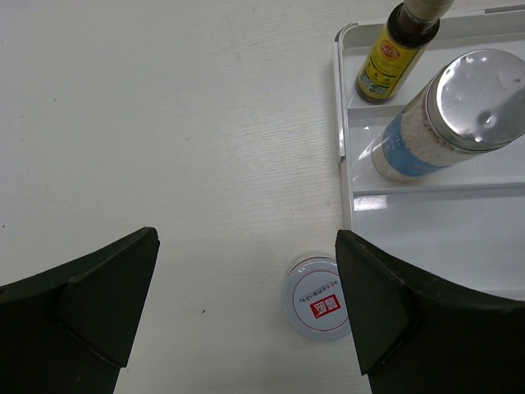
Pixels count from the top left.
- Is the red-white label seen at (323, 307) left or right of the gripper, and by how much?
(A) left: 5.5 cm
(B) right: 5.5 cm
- B
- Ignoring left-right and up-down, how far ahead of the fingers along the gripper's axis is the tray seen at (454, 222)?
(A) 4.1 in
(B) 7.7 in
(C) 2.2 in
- A
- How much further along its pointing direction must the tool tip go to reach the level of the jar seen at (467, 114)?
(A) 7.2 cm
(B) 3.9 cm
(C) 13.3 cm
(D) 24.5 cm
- A
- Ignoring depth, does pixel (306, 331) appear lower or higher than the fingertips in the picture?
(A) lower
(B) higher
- A
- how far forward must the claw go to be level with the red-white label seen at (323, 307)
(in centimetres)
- 0.8 cm.
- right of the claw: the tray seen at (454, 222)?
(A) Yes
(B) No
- A
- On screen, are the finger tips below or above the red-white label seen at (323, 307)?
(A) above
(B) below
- A
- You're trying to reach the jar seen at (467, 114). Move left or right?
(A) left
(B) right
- B
